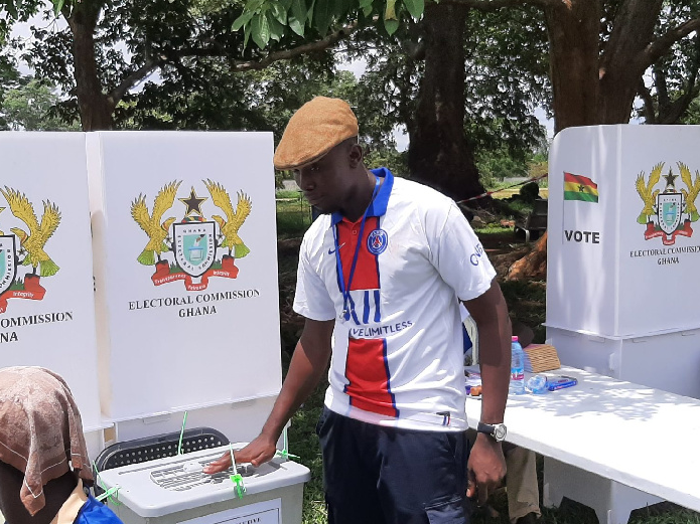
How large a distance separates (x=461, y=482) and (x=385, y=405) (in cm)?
30

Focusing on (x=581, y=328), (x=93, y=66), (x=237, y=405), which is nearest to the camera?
(x=237, y=405)

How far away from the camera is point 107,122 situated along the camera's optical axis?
12.4 meters

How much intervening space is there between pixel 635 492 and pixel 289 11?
2918mm

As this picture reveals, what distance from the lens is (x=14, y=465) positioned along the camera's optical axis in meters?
1.74

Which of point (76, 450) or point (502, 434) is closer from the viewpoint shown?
point (76, 450)

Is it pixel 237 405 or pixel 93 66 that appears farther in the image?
pixel 93 66

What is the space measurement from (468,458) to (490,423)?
0.31m

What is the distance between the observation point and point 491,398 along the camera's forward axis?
2658 millimetres

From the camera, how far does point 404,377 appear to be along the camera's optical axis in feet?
8.63

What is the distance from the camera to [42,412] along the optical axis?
1741 millimetres

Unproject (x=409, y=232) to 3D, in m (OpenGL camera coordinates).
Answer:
(0.17, 0.08, -2.62)

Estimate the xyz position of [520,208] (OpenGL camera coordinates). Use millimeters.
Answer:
(3539, 1111, -19326)

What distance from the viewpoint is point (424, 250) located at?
2604 millimetres

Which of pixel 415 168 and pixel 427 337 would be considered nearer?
pixel 427 337

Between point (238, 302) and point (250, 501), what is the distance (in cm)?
93

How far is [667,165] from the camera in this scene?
193 inches

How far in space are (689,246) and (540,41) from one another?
14.3m

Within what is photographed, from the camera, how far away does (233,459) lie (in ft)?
9.83

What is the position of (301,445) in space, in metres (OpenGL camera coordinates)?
(-0.32, -1.22, -6.14)

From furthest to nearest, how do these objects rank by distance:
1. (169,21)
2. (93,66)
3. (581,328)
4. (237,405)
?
(169,21) > (93,66) > (581,328) > (237,405)

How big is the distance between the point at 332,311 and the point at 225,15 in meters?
12.4

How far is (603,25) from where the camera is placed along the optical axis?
12638 mm
